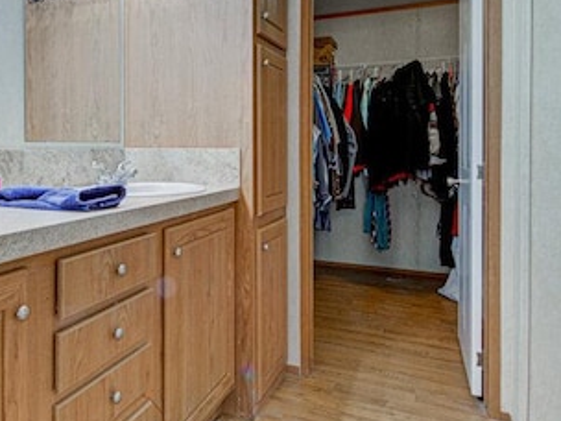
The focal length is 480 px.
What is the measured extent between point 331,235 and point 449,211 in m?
0.98

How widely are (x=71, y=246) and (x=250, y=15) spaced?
1176mm

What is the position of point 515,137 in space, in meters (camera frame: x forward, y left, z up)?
(1.92, -0.81, 0.28)

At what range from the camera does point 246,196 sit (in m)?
1.84

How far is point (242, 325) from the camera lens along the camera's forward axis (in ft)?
6.24

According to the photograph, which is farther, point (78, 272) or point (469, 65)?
point (469, 65)

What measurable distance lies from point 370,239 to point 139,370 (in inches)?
126

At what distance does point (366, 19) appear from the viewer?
13.3 feet

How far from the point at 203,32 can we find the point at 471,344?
5.56ft

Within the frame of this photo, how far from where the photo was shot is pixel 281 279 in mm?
2221

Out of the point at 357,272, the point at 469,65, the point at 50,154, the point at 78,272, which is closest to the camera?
the point at 78,272

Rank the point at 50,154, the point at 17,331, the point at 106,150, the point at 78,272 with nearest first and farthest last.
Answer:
the point at 17,331
the point at 78,272
the point at 50,154
the point at 106,150

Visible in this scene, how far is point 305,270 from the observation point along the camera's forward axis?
2.32m

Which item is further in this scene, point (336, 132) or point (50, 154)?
point (336, 132)

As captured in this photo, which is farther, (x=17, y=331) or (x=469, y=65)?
(x=469, y=65)

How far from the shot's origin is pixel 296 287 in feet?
7.63

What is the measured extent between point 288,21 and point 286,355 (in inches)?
60.2

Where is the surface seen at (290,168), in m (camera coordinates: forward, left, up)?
(2.26, -0.03, 0.20)

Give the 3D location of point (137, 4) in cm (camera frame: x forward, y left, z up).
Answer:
(187, 60, 86)

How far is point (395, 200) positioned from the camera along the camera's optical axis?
4164 millimetres

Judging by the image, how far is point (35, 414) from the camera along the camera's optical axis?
2.88ft

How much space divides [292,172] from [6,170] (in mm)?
1273

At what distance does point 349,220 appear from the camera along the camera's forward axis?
428 cm
